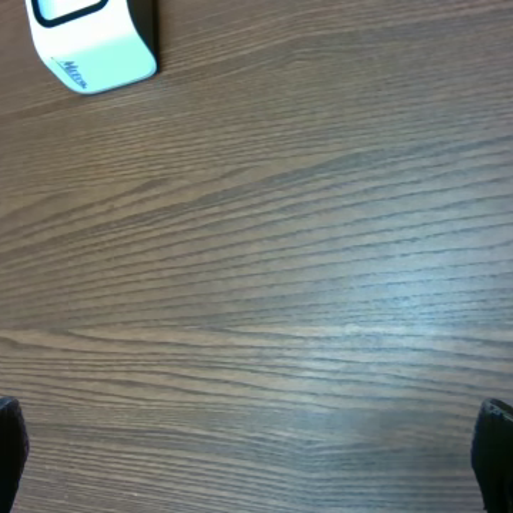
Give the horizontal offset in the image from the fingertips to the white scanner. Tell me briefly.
Maybe 11.9cm to the left.
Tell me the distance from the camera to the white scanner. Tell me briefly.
Approximately 35.3cm.
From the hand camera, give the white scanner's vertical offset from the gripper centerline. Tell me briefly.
Moving 7.8cm up aligns it.
